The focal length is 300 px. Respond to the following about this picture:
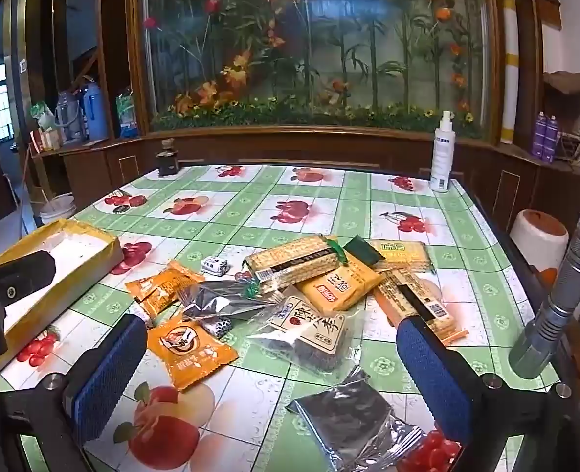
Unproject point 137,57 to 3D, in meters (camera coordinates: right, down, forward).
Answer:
(-0.791, -0.945, 1.238)

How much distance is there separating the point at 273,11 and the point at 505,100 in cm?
119.2

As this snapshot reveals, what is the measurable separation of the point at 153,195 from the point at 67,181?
5.999ft

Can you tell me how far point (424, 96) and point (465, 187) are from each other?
2.798 feet

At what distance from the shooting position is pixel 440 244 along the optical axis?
0.417 meters

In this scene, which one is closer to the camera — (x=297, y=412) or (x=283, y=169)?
(x=297, y=412)

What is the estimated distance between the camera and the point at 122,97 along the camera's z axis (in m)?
1.362

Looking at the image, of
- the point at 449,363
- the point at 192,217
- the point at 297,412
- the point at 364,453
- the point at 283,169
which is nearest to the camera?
the point at 449,363

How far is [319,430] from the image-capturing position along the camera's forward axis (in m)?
0.174

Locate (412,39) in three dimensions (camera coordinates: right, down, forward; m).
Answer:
(0.569, -0.875, 1.065)

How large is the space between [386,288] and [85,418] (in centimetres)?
30.0

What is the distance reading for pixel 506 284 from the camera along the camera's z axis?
0.322 meters

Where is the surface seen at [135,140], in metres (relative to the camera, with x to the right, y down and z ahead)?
(-0.826, -0.513, 1.414)

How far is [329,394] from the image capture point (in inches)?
7.94

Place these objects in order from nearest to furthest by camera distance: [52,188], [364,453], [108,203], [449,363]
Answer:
[449,363] → [364,453] → [108,203] → [52,188]

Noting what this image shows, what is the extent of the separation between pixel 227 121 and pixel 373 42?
2.626ft

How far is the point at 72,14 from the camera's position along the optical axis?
1422mm

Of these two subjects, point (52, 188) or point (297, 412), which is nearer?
point (297, 412)

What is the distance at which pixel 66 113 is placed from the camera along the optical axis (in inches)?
52.06

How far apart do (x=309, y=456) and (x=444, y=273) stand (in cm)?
28.0

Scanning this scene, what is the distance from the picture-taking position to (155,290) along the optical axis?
315 mm

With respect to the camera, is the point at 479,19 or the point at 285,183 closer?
the point at 285,183

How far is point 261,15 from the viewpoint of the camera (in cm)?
110.0
